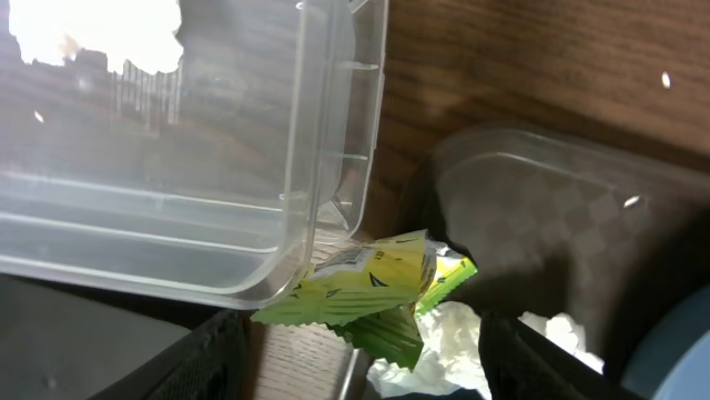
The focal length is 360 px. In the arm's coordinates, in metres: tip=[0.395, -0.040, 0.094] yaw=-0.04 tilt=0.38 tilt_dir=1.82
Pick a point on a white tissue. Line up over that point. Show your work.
White tissue: at (50, 40)
Where the gripper would land: (354, 328)
Error right in the image ≈ -0.148 m
Error up in the image ≈ 0.098 m
Image right, in the arm's axes = (cos(yaw), sin(yaw)) = (cos(-0.04), sin(-0.04)) = (0.999, -0.040)
Image up, in the arm's axes = (-sin(yaw), cos(yaw)) = (0.040, 0.999)
Move = error right * image right + error up * image up = -0.148 * (0.999, -0.040) + 0.098 * (0.040, 0.999) = (-0.144, 0.104) m
New position = tip + move = (0.395, -0.040) + (-0.144, 0.104) = (0.251, 0.064) m
Length of the move = sqrt((-0.144)^2 + 0.104^2) = 0.178 m
Already lined up (within 0.02 m)? 0.178 >= 0.02, so no
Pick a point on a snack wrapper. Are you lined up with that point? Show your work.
Snack wrapper: at (383, 281)
Where the gripper would land: (354, 328)
Error right in the image ≈ 0.008 m
Error up in the image ≈ 0.011 m
Image right, in the arm's axes = (cos(yaw), sin(yaw)) = (cos(-0.04), sin(-0.04)) = (0.999, -0.040)
Image up, in the arm's axes = (-sin(yaw), cos(yaw)) = (0.040, 0.999)
Move = error right * image right + error up * image up = 0.008 * (0.999, -0.040) + 0.011 * (0.040, 0.999) = (0.008, 0.011) m
New position = tip + move = (0.395, -0.040) + (0.008, 0.011) = (0.403, -0.029) m
Length of the move = sqrt(0.008^2 + 0.011^2) = 0.014 m
Lined up (within 0.02 m)? 0.014 < 0.02, so yes
